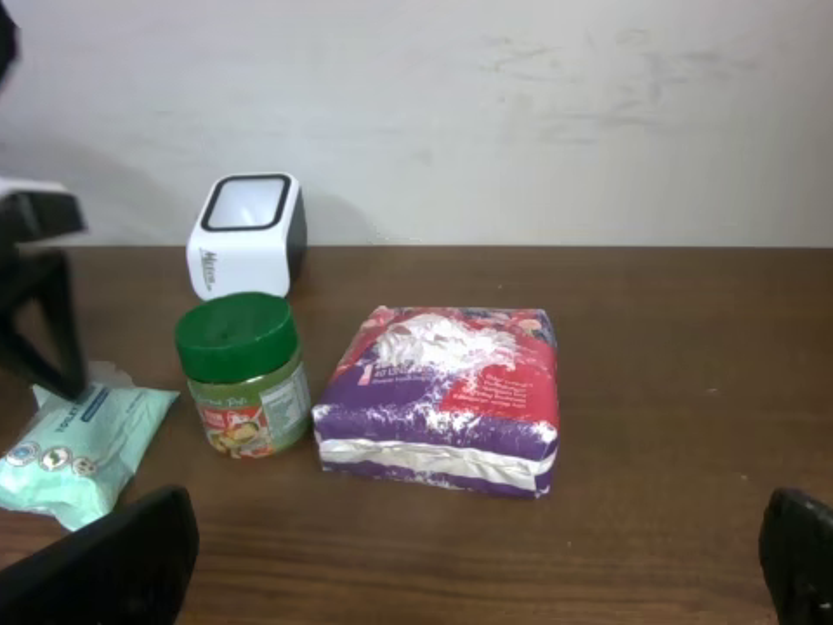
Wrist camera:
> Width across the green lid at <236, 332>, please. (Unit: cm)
6.2 cm
